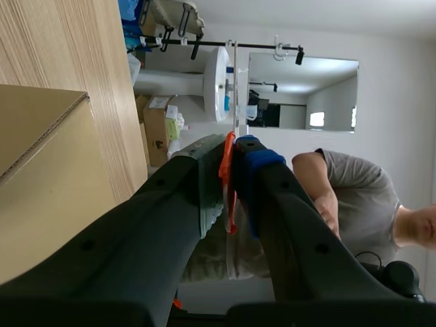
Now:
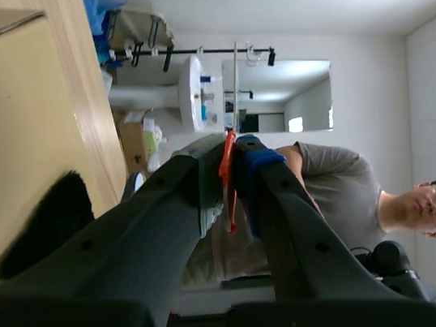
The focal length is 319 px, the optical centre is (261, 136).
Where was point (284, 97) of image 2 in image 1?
[308, 90]
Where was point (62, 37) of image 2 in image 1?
[98, 56]
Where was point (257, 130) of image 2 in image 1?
[277, 121]
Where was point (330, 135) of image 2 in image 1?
[351, 139]
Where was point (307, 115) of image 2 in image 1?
[330, 111]
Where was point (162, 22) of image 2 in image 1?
[194, 11]
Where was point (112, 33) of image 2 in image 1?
[144, 19]
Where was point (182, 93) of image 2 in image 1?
[207, 83]
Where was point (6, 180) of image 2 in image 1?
hidden
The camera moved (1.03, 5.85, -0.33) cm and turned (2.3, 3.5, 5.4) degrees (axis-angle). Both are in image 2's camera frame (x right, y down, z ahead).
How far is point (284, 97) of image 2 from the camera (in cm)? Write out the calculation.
Match in image 1: (308, 90)
Lens distortion: small
Corrected for the turn = (308, 90) rotated by (-2.3, -3.5, -5.4) degrees = (284, 100)
Disparity in y = 100 − 97 = 3 px, too small to triangulate
Depth ≈ 291.3 cm
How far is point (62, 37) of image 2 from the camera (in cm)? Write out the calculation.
Match in image 1: (98, 56)
Lens distortion: small
Corrected for the turn = (98, 56) rotated by (-2.3, -3.5, -5.4) degrees = (68, 84)
Disparity in y = 84 − 37 = 47 px
Pixels from centre = 84 − 136 = -52 px
Depth = (focal length × move down − pixels from centre × move ahead) / disparity = (319 × 5.85 − (-52) × (-0.33)) / 47 = (1866.15 − 17.16) / 47 = 1848.99 / 47 = 39.3 cm
